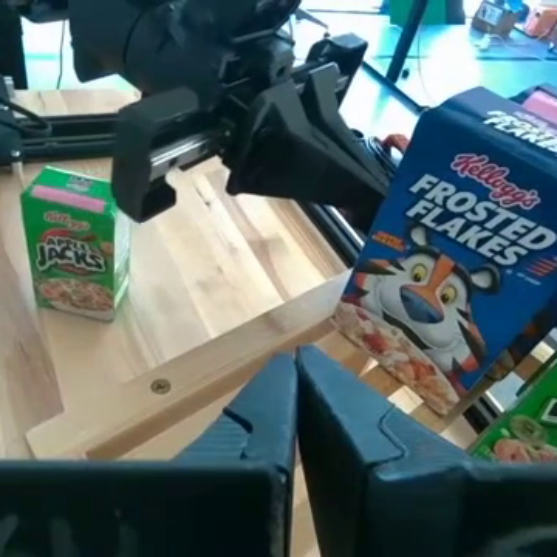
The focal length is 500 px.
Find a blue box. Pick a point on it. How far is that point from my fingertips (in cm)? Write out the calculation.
Where the fingertips would meet: pixel (298, 365), depth: about 10.9 cm
Blue box: pixel (509, 198), depth: about 17.4 cm
Forward = object depth - fingertip depth = 17.4 - 10.9 = 6.5 cm
Right of the fingertips: about 8.0 cm
Down from the fingertips: about -4.7 cm
Straight-line distance = sqrt(forward^2 + right^2 + down^2) = sqrt(6.5^2 + 8.0^2 + (-4.7)^2) = 11.3 cm
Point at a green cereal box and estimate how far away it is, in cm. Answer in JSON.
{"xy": [76, 225], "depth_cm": 37.6}
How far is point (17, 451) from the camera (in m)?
0.35
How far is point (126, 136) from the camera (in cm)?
19.2
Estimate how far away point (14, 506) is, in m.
0.04
